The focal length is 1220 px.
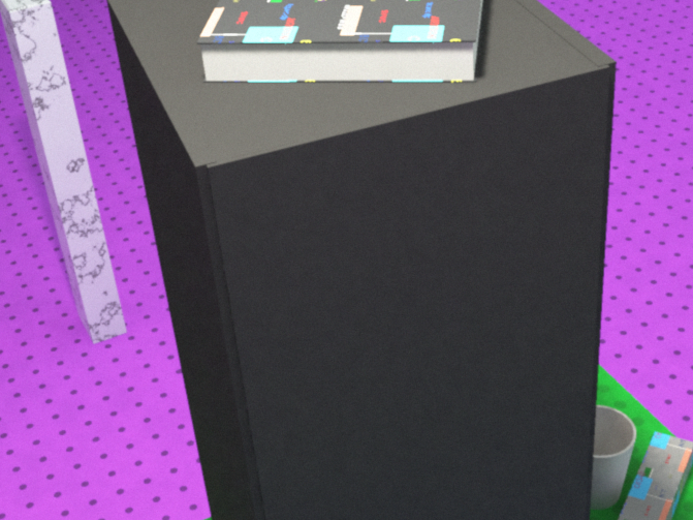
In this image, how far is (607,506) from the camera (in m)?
1.416

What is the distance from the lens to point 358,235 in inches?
32.00

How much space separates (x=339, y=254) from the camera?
0.816 m

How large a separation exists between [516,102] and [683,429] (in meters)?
1.740

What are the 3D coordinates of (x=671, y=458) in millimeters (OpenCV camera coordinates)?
(379, 231, 1422)

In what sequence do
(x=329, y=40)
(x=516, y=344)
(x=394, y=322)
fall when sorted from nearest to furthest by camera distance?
(x=329, y=40) → (x=394, y=322) → (x=516, y=344)

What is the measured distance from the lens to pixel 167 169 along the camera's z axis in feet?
2.888

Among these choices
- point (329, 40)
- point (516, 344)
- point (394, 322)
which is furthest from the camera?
point (516, 344)

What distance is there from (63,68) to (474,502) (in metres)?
1.625

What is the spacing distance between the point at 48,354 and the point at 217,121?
2049 mm

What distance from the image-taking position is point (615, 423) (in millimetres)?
1416

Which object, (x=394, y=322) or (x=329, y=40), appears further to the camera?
(x=394, y=322)

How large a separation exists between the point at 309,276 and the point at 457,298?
12.0 centimetres

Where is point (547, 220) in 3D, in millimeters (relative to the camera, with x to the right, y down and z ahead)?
(143, -28, 865)

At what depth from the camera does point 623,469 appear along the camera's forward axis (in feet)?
4.533

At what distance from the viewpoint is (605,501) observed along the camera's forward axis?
4.622 ft

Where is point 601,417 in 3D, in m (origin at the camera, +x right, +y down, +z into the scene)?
(0.298, 0.183, 1.421)

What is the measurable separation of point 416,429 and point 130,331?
1.921 m

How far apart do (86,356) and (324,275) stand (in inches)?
78.21

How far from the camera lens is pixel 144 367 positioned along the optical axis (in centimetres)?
266.7

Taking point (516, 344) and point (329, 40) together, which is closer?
point (329, 40)

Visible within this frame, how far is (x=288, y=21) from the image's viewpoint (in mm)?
835
